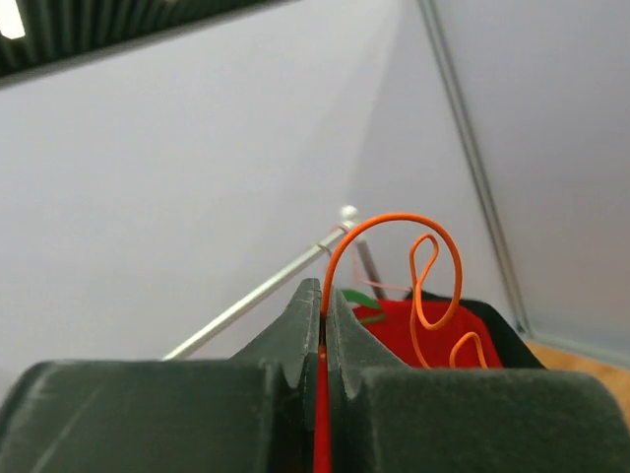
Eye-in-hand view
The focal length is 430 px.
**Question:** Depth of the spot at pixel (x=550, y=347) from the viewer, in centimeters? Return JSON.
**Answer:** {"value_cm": 107.4}

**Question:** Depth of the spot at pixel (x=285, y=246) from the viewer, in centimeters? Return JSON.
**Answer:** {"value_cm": 80.4}

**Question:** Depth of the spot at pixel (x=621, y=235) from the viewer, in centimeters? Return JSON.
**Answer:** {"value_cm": 83.5}

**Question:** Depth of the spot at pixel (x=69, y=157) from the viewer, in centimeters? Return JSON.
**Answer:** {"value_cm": 61.9}

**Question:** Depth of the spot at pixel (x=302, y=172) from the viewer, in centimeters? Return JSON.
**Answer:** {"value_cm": 81.1}

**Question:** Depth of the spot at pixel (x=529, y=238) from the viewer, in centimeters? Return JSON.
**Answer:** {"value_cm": 101.9}

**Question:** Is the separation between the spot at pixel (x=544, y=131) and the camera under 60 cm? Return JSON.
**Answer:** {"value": false}

